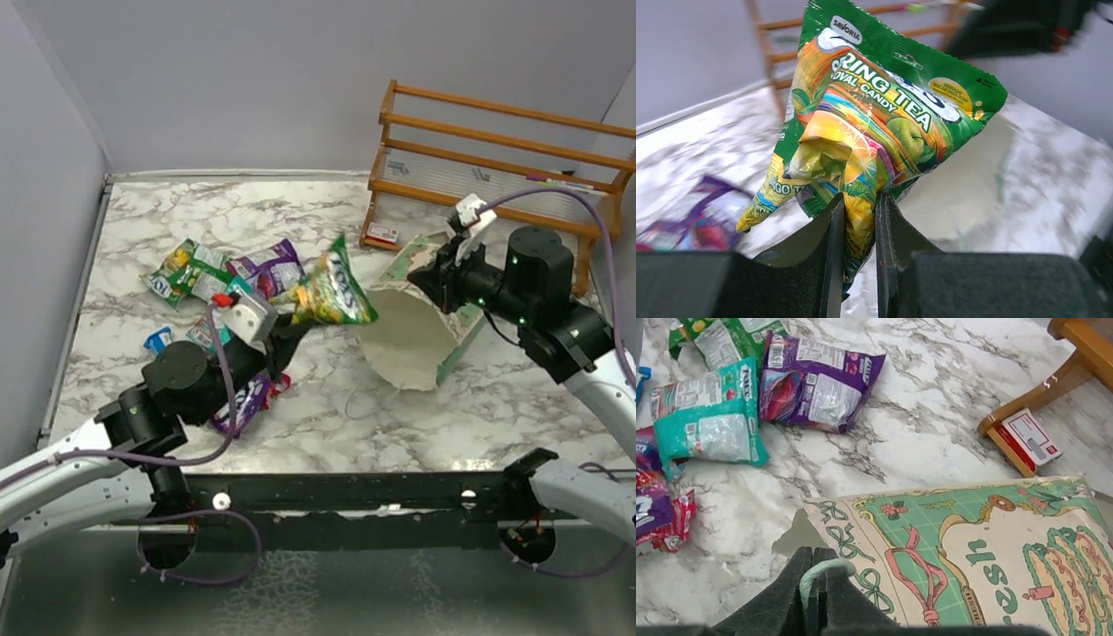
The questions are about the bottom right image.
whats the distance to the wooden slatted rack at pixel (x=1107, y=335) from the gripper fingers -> Roughly 35.6 cm.
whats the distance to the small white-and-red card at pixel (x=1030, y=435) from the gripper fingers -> Roughly 39.9 cm.
